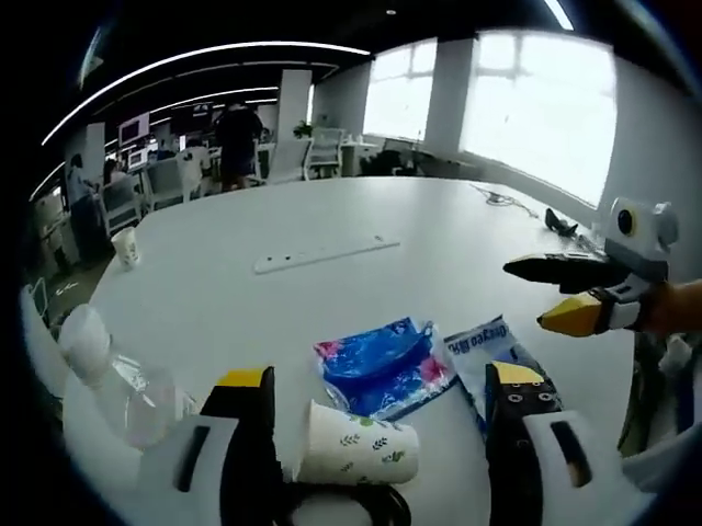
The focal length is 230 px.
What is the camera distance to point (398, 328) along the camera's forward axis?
0.915ft

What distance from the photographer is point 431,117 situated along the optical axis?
2.581 m

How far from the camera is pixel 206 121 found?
1868 mm

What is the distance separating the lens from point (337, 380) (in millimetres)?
189

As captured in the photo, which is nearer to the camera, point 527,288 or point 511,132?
point 527,288

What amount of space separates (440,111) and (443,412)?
325.1cm

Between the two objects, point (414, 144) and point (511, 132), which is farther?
point (414, 144)

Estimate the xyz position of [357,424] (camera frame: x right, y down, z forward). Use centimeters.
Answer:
(-1.0, 10.2, 12.9)

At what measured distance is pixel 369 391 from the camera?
0.666 feet

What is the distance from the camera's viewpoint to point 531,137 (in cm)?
162.7

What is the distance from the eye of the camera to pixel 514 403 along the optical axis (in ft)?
0.223

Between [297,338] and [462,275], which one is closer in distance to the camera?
[297,338]

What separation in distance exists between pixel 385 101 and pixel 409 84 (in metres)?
0.624

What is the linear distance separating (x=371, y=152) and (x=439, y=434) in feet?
10.728

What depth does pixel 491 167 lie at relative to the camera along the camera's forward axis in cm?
212.1

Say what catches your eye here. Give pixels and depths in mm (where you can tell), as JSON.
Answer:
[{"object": "tipped paper cup", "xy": [357, 443], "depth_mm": 115}, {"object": "white counter", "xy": [328, 220], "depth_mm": 556}, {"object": "clear plastic bottle", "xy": [115, 379]}]

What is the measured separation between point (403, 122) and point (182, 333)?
381.5 cm

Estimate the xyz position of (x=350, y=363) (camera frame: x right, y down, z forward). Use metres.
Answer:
(-0.022, 0.094, 0.220)
